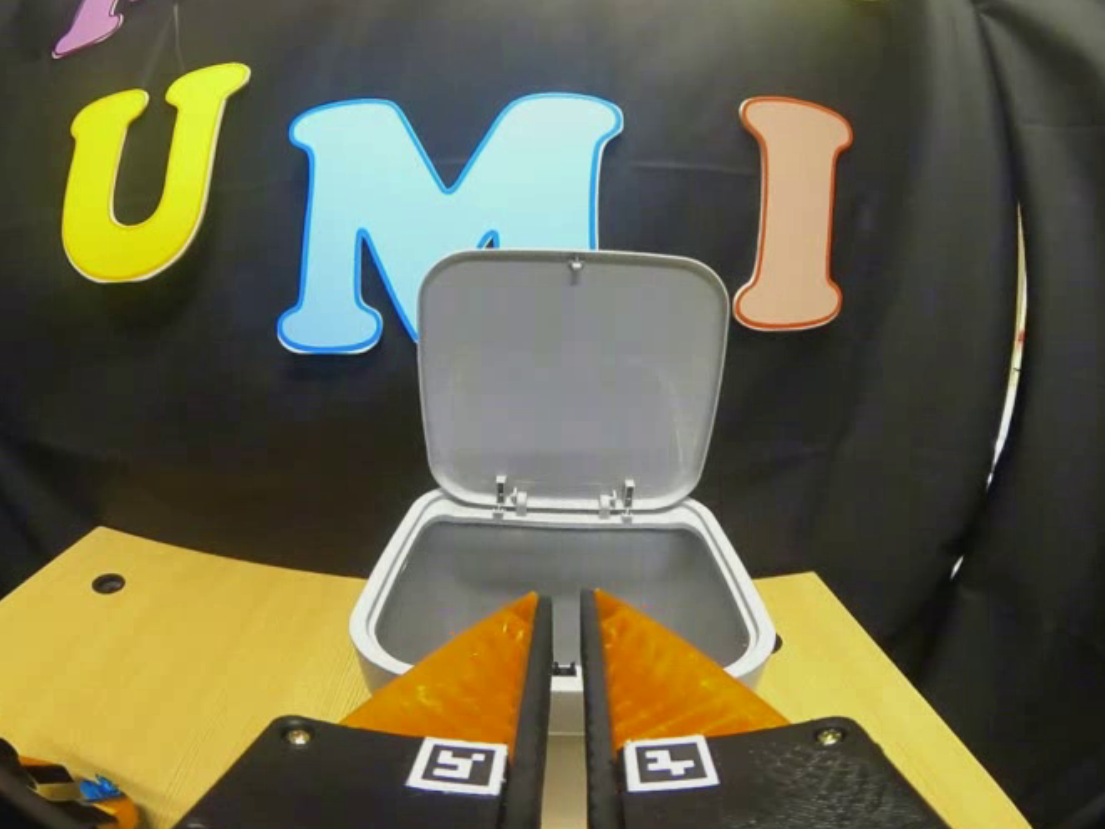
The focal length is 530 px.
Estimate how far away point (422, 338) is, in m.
0.332
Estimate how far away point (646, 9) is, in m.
0.456
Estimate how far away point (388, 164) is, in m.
0.468
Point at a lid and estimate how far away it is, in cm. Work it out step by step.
Location: (572, 335)
Endpoints: (421, 377), (720, 382)
Size in pixels = √((720 - 421)² + (382 - 377)²) = 299 px
Physical size ≈ 19.7 cm
Depth = focal length · physical size / size in pixels = 530 · 19.7 / 299 = 34.9 cm
